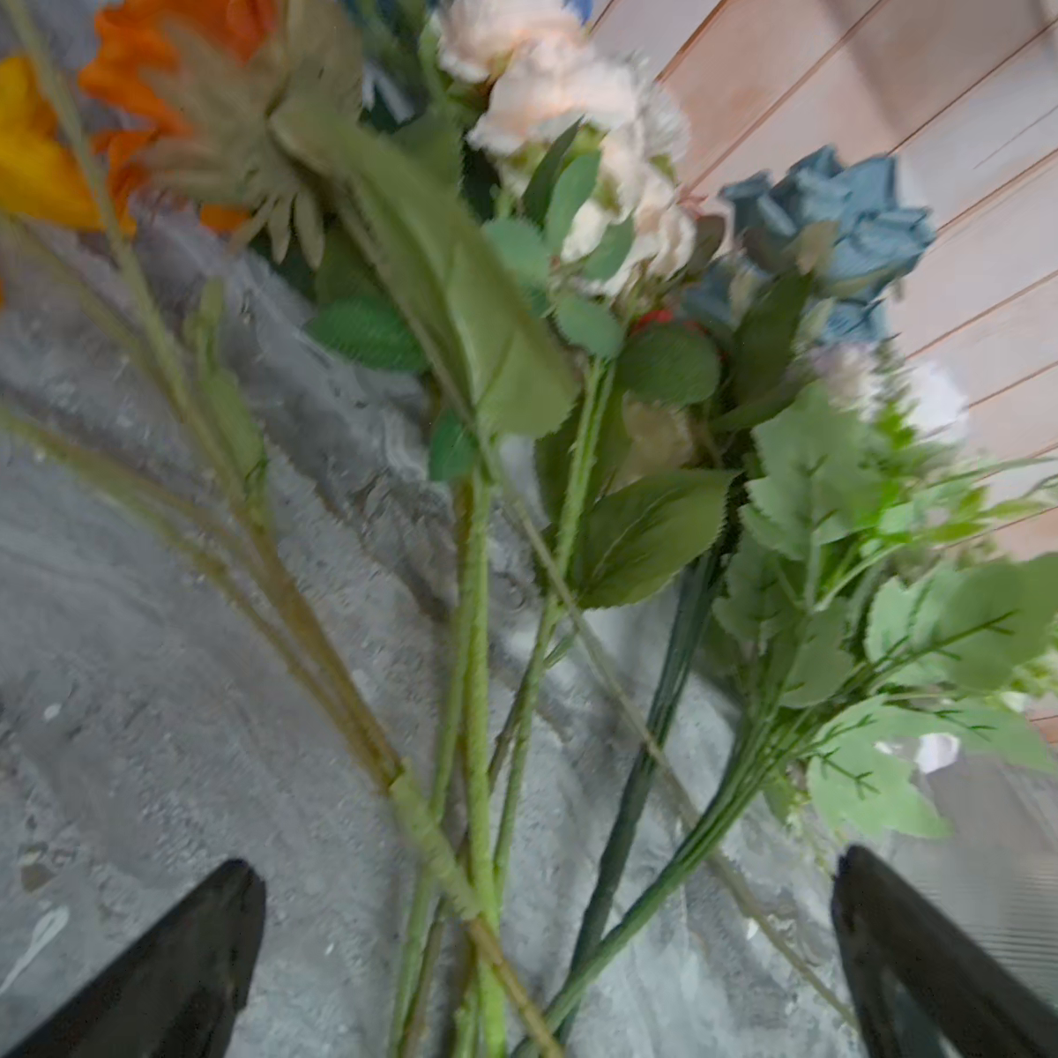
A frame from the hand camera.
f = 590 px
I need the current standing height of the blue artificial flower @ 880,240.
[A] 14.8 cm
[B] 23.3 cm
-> A
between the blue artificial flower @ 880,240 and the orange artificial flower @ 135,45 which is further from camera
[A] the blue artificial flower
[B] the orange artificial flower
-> A
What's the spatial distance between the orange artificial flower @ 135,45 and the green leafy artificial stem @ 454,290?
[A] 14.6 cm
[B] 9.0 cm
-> B
